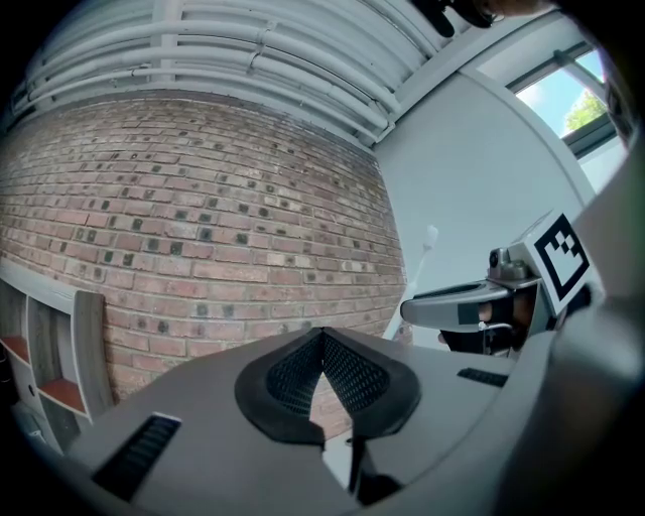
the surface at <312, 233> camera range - 62 cm.
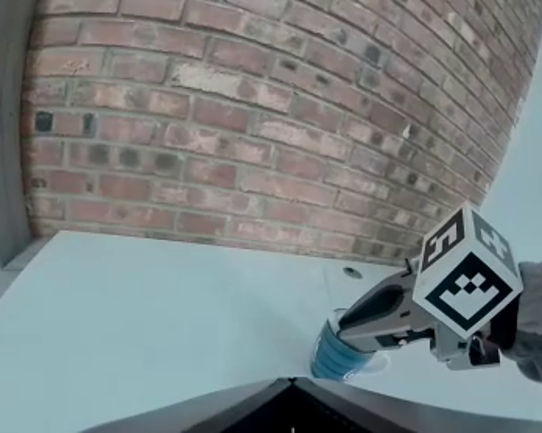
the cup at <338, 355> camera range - 24 cm.
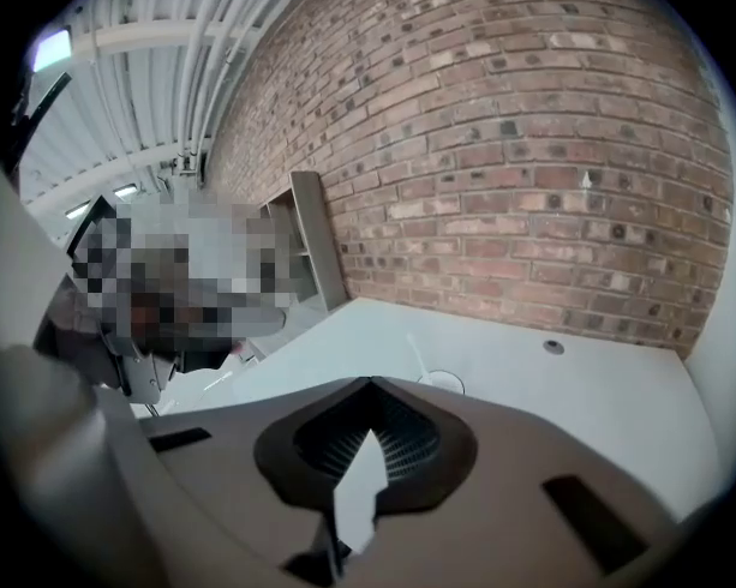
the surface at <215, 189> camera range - 185 cm.
